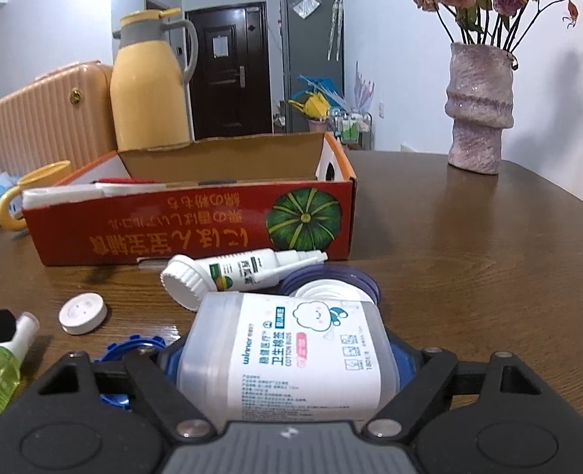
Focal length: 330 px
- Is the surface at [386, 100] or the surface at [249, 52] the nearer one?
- The surface at [386, 100] sits closer.
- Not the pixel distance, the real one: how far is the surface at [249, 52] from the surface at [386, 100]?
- Close to 127.4 inches.
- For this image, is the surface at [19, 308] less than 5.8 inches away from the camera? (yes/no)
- no
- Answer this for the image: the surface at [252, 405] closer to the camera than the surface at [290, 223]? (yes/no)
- yes
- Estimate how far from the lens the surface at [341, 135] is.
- That's 79.0 inches.
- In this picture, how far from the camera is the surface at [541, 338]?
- 6.8 inches, roughly.
